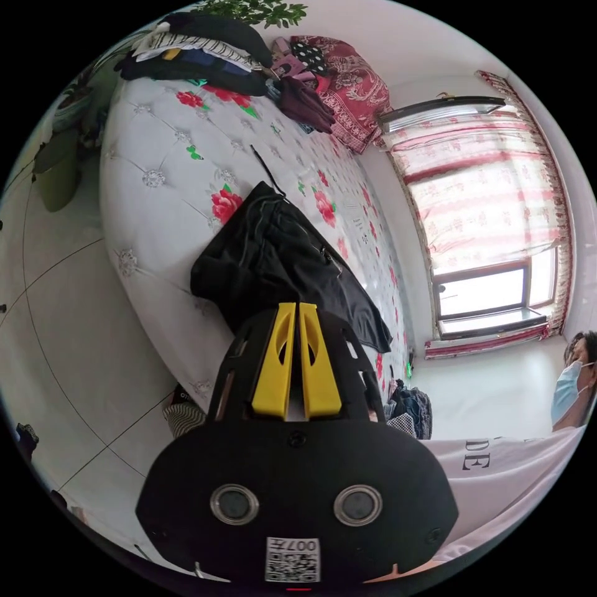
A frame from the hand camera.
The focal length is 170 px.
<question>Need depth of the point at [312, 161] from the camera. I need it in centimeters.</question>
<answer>55 cm.</answer>
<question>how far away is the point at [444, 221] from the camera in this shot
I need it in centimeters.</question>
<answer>127 cm.</answer>
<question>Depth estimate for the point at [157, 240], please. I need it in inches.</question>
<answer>6 in.</answer>
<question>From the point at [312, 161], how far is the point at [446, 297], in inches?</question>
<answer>92 in.</answer>
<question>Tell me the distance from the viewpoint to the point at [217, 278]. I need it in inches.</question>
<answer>8 in.</answer>
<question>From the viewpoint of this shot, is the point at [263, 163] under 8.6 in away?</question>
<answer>No.</answer>
